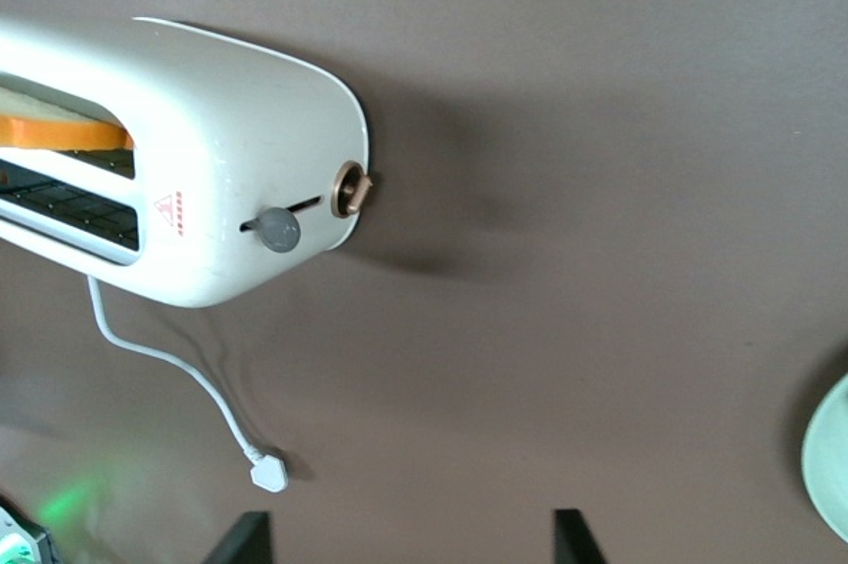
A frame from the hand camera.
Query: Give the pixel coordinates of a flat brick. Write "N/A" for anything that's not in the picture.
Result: N/A
Query: Locate the copper dial and estimate the distance from the camera (cm). Write "N/A" for anything that's not in the picture.
Result: <351, 193>, 37.4 cm
Query: Give the pixel coordinates of a toaster. Write "N/A" for anything that's not in the picture.
Result: <188, 152>
Query: Does the photo show a button? (Y/N)
Result: Y.
